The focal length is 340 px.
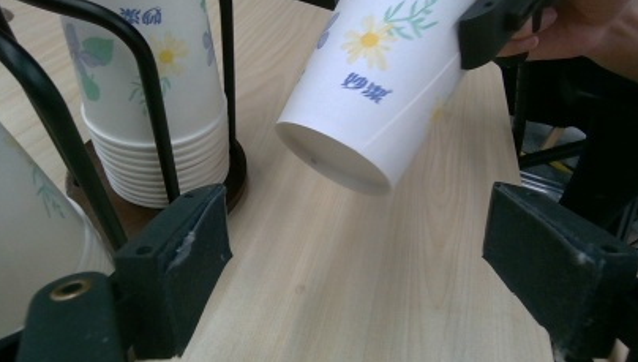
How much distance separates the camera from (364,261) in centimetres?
21.7

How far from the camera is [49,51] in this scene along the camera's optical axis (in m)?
0.30

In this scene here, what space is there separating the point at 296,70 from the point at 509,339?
0.29m

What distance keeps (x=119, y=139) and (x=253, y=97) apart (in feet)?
0.53

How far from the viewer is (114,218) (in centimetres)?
14.1

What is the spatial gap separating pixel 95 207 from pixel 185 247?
82 millimetres

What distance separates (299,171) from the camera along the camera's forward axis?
259mm

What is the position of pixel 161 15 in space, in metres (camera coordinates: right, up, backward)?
(-0.061, 0.064, -0.132)

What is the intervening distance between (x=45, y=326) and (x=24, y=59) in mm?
80

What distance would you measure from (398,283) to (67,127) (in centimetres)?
18.3

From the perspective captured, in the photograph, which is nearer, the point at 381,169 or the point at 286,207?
the point at 381,169

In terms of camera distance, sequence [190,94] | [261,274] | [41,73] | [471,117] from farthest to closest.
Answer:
[471,117] > [261,274] > [190,94] > [41,73]

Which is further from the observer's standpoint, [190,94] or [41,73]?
[190,94]

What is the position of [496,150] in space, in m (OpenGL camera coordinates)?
(0.170, 0.029, -0.324)

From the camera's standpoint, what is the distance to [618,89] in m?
0.33

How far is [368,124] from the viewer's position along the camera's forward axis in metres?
0.12

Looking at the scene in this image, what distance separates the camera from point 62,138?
10.7 cm

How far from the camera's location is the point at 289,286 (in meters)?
0.20

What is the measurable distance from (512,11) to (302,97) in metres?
0.09

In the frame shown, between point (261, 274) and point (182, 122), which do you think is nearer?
point (182, 122)

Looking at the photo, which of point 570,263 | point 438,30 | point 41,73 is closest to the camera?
point 570,263

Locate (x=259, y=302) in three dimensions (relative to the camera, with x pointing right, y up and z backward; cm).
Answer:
(-3.2, -6.7, -18.8)

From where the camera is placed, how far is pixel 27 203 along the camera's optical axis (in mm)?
103
